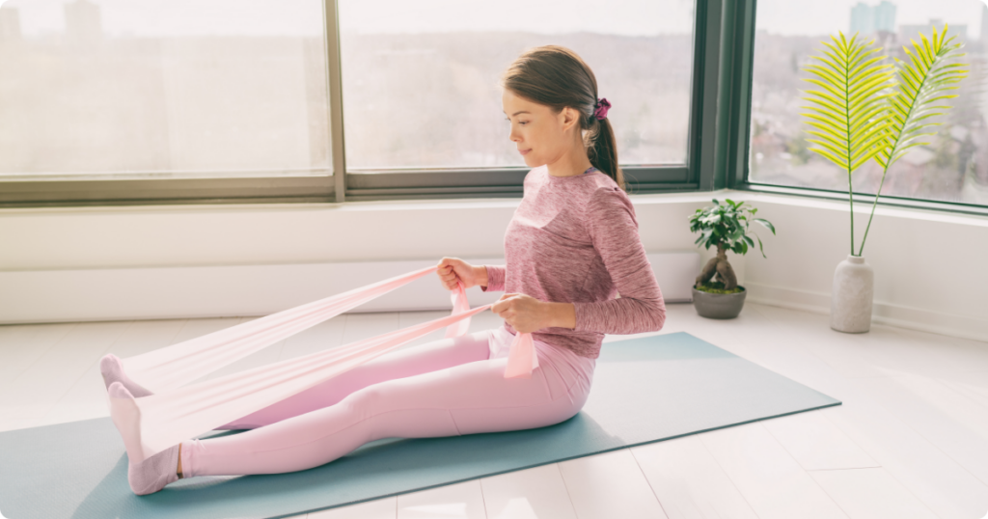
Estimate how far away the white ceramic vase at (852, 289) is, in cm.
279.5
